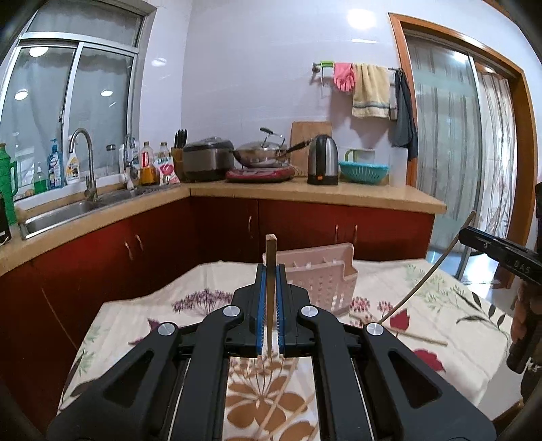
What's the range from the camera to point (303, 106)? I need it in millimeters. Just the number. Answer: 1192
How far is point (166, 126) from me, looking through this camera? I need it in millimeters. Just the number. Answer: 1364
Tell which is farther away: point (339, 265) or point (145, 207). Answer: point (145, 207)
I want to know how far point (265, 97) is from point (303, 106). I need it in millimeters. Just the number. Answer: 271
